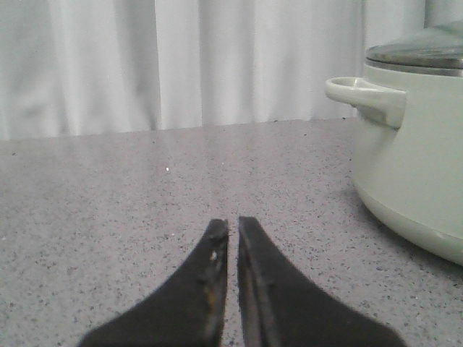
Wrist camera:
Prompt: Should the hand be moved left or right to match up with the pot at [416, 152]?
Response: The pot at [416, 152]? right.

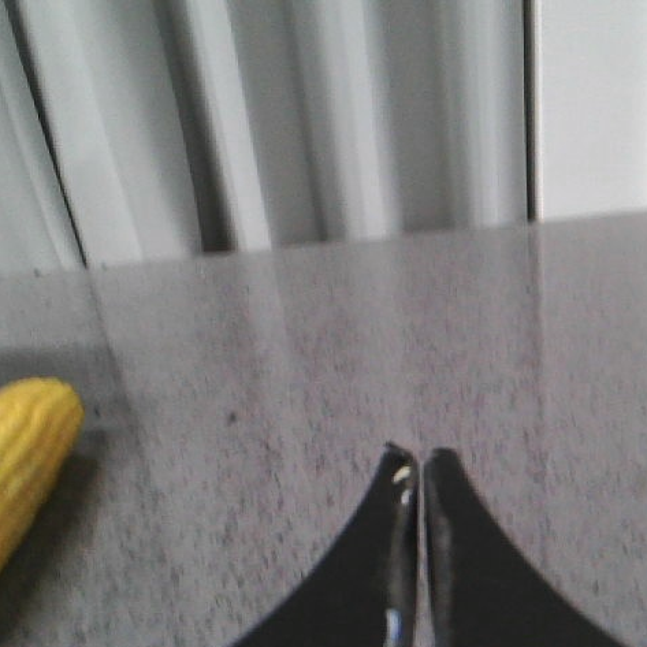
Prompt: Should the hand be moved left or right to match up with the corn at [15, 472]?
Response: The corn at [15, 472]? left.

